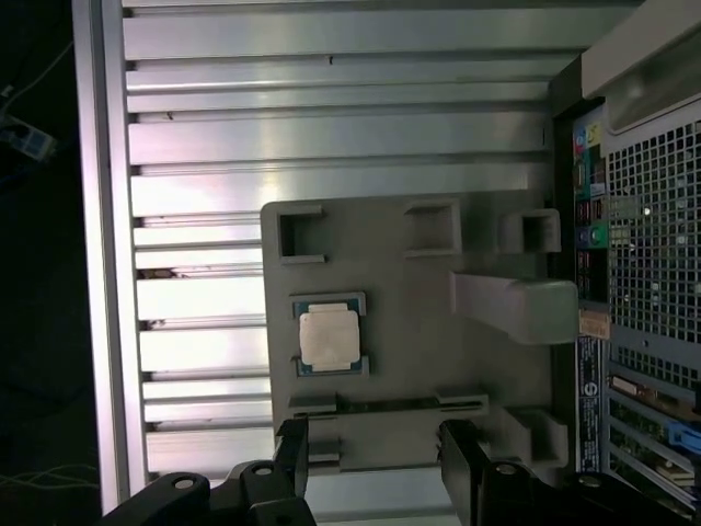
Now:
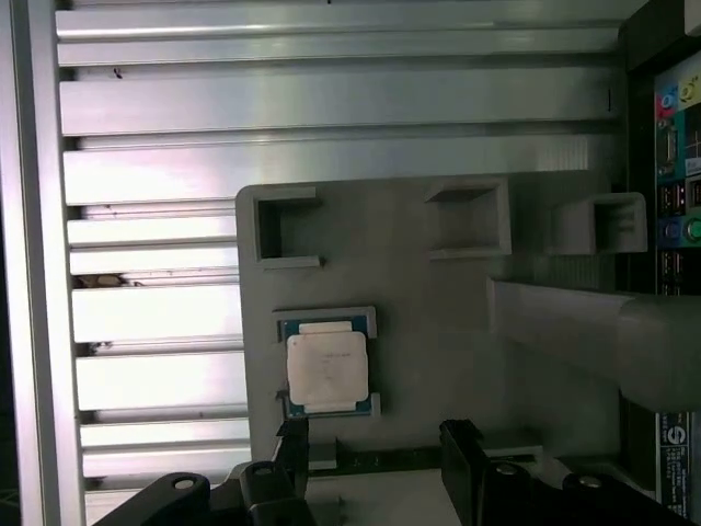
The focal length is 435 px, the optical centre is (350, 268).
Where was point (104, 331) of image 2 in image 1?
[159, 311]
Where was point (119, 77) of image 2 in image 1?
[171, 119]
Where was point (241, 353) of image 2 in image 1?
[264, 328]
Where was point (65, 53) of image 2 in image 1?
[132, 102]
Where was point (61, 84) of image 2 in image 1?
[130, 126]
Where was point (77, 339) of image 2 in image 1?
[140, 317]
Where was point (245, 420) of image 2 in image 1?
[268, 378]
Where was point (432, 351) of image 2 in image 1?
[408, 326]
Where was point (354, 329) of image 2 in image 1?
[349, 308]
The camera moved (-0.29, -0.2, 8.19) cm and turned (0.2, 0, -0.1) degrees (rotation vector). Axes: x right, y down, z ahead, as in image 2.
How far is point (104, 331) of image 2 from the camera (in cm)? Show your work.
Match in image 1: (159, 311)
Lens distortion: small
Without the rotation = (159, 311) rotated by (-0.2, 0, 0.1) degrees = (159, 312)
Disparity in x = 159 - 104 = 55 px
Pixels from centre = 159 - 350 = -191 px
Depth = (focal length · move right - pixels from centre · move ahead) / disparity = (435 · (-0.29) - (-191) · 8.19) / 55 = (-126.15 - (-1564.29)) / 55 = 1438.14 / 55 = 26.1 cm
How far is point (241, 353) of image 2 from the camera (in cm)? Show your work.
Match in image 1: (264, 328)
Lens distortion: small
Without the rotation = (264, 328) rotated by (-0.2, 0, 0.1) degrees = (264, 329)
Disparity in y = 329 - 353 = -24 px
Pixels from centre = 329 - 268 = 61 px
Depth = (focal length · move down - pixels from centre · move ahead) / disparity = (435 · (-0.2) - 61 · 8.19) / (-24) = (-87 - 499.59) / (-24) = -586.59 / (-24) = 24.4 cm
